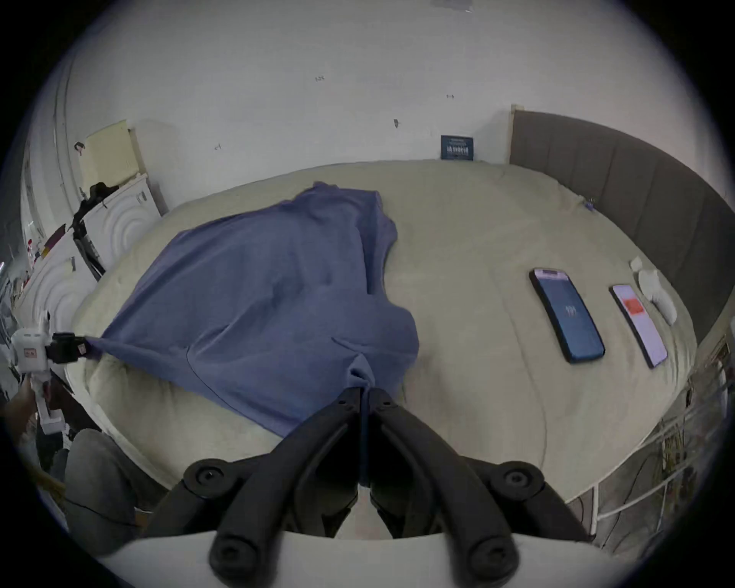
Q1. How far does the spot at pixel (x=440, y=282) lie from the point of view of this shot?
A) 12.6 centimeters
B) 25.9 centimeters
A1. B)

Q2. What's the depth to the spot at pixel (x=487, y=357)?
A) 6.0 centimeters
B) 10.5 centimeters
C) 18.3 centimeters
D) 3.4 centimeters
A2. C)

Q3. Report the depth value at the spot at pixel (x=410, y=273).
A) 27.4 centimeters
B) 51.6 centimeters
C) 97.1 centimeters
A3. A)

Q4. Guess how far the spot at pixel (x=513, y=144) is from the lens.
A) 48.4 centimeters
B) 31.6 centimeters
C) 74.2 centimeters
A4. C)

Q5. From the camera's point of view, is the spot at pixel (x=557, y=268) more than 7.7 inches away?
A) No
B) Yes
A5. B)

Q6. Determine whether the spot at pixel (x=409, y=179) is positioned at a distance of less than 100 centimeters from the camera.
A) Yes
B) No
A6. A)

